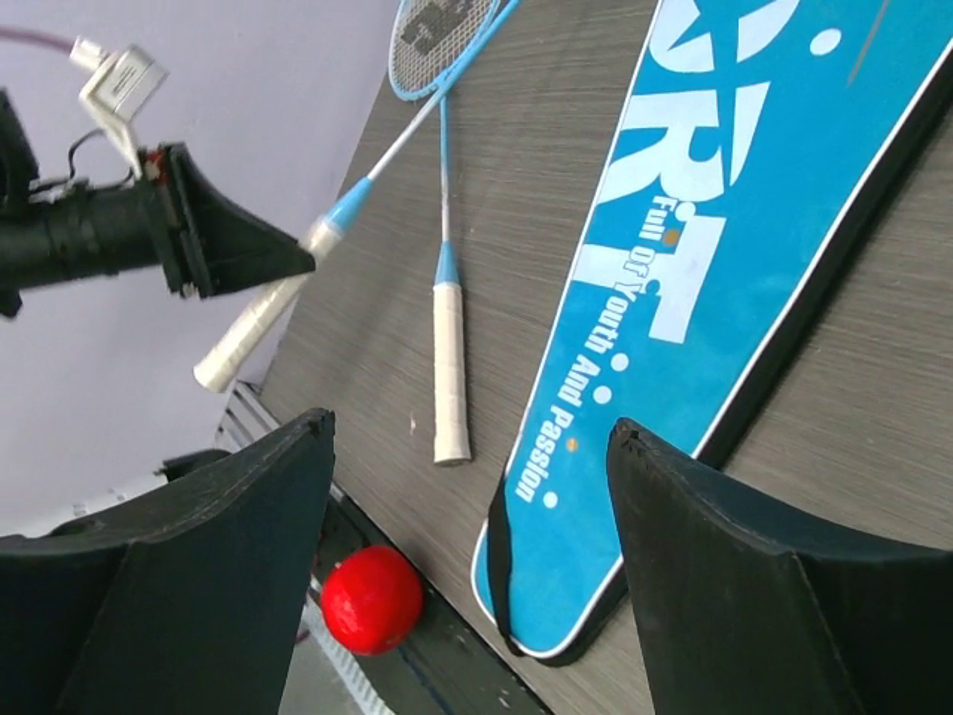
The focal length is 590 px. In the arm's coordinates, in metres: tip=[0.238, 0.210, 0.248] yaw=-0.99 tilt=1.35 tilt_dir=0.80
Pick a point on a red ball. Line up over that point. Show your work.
Red ball: pixel (370, 598)
Going straight down, the gripper lands at: (782, 509)
Gap right in the picture ~ -0.281 m
Gap up in the picture ~ -0.043 m
Picture right, in the arm's axes = (cos(yaw), sin(yaw)) = (cos(-0.99), sin(-0.99)) = (0.549, -0.836)
Picture up, in the arm's axes = (-sin(yaw), cos(yaw)) = (0.836, 0.549)
Move = gap right * picture right + gap up * picture up = -0.281 * (0.549, -0.836) + (-0.043) * (0.836, 0.549) = (-0.190, 0.211) m
New position = tip + move = (0.238, 0.210) + (-0.190, 0.211) = (0.048, 0.421) m
Length of the move = sqrt((-0.190)**2 + 0.211**2) = 0.284 m
Lined up before the move (within 0.02 m)? 0.284 >= 0.02, so no
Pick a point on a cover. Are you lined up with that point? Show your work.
Cover: pixel (715, 253)
Going straight down, the gripper lands at: (782, 509)
Gap right in the picture ~ -0.009 m
Gap up in the picture ~ 0.151 m
Picture right, in the arm's axes = (cos(yaw), sin(yaw)) = (cos(-0.99), sin(-0.99)) = (0.549, -0.836)
Picture up, in the arm's axes = (-sin(yaw), cos(yaw)) = (0.836, 0.549)
Move = gap right * picture right + gap up * picture up = -0.009 * (0.549, -0.836) + 0.151 * (0.836, 0.549) = (0.121, 0.090) m
New position = tip + move = (0.238, 0.210) + (0.121, 0.090) = (0.359, 0.300) m
Length of the move = sqrt(0.121**2 + 0.090**2) = 0.151 m
Lined up (within 0.02 m)? 0.151 >= 0.02, so no
